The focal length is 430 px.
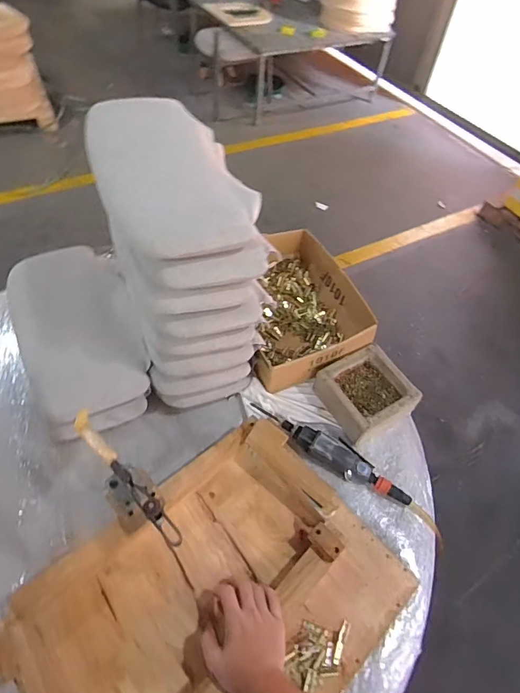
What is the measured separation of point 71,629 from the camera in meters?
0.688

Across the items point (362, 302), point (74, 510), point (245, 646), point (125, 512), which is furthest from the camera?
point (362, 302)

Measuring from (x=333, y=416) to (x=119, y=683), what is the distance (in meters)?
0.574

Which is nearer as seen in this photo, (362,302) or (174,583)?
(174,583)

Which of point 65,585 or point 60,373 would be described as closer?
point 65,585

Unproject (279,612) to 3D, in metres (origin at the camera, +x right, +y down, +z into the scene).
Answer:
(0.030, 0.397, 0.653)

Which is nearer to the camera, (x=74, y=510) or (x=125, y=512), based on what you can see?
(x=125, y=512)

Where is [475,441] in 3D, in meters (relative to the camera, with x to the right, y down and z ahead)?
(0.939, 0.414, 1.834)

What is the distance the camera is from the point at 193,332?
749 millimetres

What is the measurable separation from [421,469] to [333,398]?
0.228m

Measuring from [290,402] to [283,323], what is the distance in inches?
8.95

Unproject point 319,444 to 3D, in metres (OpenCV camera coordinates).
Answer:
(0.119, 0.194, 0.852)

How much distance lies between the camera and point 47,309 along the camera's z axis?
0.902 metres

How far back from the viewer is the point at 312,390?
3.184 ft

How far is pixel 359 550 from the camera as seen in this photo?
2.449 ft

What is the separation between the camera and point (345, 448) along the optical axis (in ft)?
2.800

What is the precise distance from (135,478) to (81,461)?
19.0cm

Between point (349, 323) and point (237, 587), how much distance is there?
2.056 feet

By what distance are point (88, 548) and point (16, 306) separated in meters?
0.515

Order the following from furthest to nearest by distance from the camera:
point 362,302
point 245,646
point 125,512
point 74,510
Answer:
point 362,302
point 74,510
point 125,512
point 245,646

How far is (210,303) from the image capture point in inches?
28.46

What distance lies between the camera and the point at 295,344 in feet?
3.436

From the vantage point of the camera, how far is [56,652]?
67.1cm
